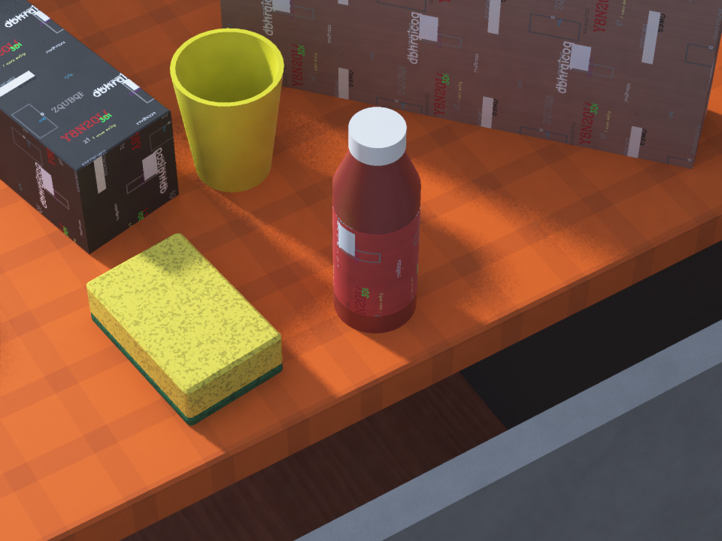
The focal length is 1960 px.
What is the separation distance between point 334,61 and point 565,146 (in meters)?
0.151

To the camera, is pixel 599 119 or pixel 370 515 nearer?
pixel 370 515

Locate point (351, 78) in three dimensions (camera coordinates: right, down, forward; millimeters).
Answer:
(-6, -119, 1207)

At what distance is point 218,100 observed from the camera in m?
1.174

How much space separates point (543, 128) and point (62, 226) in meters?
0.296

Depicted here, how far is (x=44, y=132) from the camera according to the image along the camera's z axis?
1.102 meters

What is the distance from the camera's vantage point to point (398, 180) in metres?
1.020

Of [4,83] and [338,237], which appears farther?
[4,83]

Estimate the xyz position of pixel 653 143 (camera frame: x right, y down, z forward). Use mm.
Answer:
(176, -76, 1176)

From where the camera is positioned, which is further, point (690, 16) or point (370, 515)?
point (690, 16)

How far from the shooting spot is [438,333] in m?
1.099

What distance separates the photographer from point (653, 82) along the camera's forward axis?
1.140 metres

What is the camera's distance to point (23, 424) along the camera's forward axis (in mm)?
1057

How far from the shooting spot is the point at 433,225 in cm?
115.3

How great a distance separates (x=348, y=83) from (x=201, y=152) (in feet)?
0.383

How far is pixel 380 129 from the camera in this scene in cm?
100.8

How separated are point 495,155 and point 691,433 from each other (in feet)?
0.982
